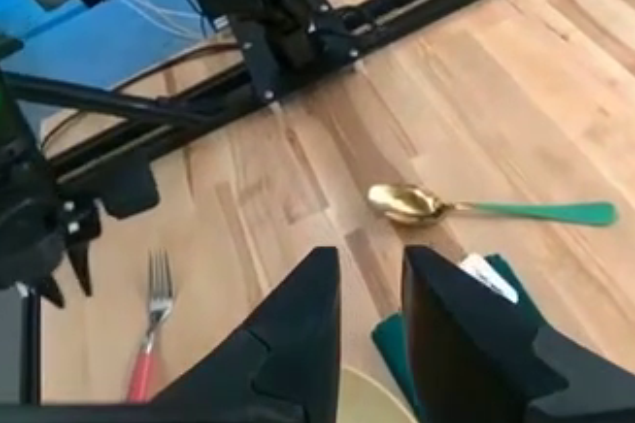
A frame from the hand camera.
Centering the tool tip on the dark green napkin at <389, 336> calls for a sideways translation of 44 millimeters right.
